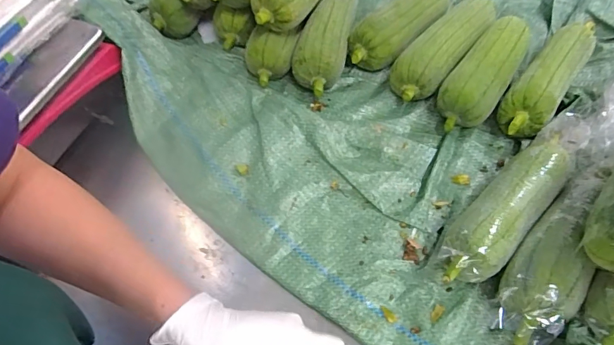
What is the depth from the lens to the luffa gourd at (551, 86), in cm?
52.0
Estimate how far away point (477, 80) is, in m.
0.493
